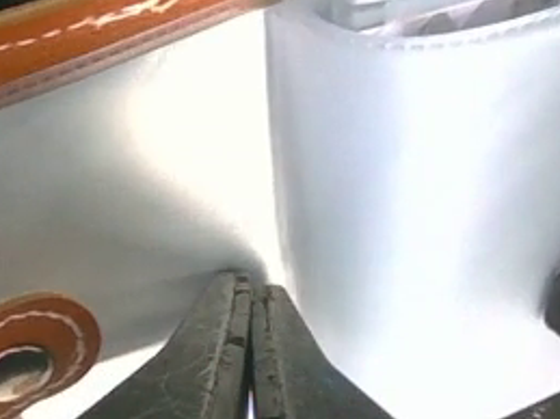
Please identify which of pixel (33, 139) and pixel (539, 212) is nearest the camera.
pixel (33, 139)
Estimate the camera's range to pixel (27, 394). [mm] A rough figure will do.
130mm
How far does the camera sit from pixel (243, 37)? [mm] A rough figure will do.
121mm
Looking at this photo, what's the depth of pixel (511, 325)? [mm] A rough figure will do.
156mm
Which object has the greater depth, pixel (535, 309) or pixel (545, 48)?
pixel (535, 309)
